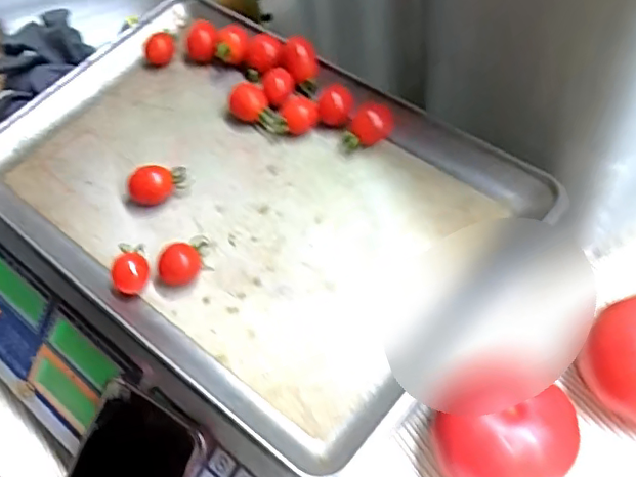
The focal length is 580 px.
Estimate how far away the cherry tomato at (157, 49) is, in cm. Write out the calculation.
Endpoints: (159, 31), (159, 68)
Real span ≈ 2.7 cm
Span in pixels = 68 - 31 = 37 px
Depth = focal length · real span / span in pixels = 580 · 2.7 / 37 = 42.3 cm
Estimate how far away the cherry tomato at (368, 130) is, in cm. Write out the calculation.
Endpoints: (347, 127), (393, 126)
Real span ≈ 3.0 cm
Span in pixels = √((393 - 347)² + (127 - 126)²) = 46 px
Depth = focal length · real span / span in pixels = 580 · 3.0 / 46 = 37.8 cm
